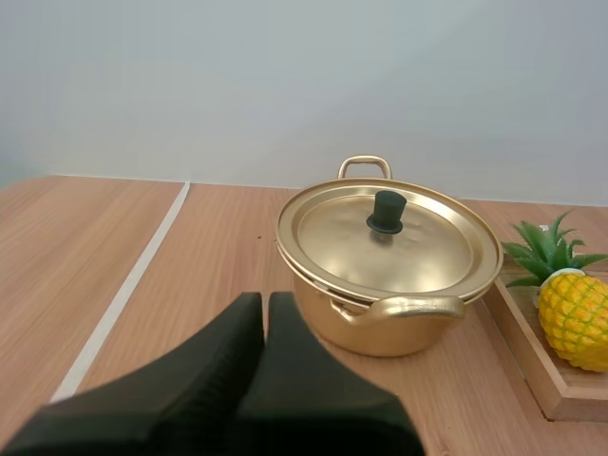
Checking the lid at [385, 238] against the spot at pixel [180, 223], the farther from the camera turns out to be the spot at pixel [180, 223].
Checking the spot at pixel [98, 225] against the spot at pixel [130, 273], the farther from the camera turns out to be the spot at pixel [98, 225].
Checking the spot at pixel [586, 271] against the spot at pixel [161, 206], the farther from the camera turns out to be the spot at pixel [161, 206].
